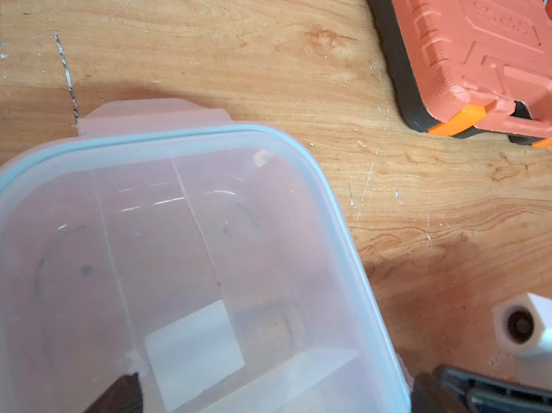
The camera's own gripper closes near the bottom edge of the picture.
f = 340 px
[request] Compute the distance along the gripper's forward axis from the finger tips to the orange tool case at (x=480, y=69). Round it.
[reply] 25 centimeters
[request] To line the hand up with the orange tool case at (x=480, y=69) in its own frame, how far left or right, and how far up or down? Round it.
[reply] right: 18 centimeters / up: 5 centimeters
